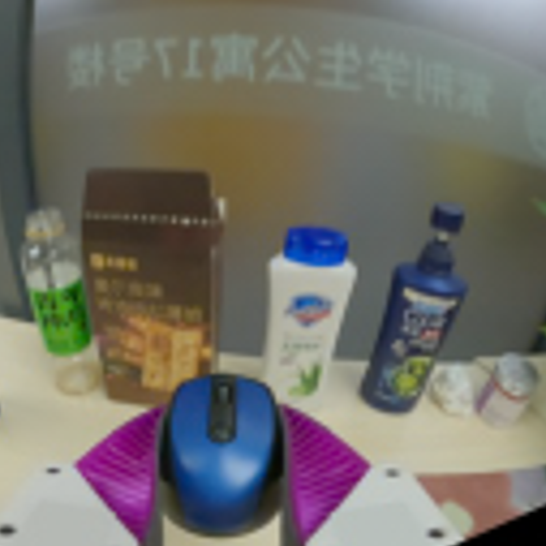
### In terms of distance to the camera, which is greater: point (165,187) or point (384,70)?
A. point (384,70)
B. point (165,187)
A

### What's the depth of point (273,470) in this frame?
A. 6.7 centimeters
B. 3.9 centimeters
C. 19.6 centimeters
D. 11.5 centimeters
D

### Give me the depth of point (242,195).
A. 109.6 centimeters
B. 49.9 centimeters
B

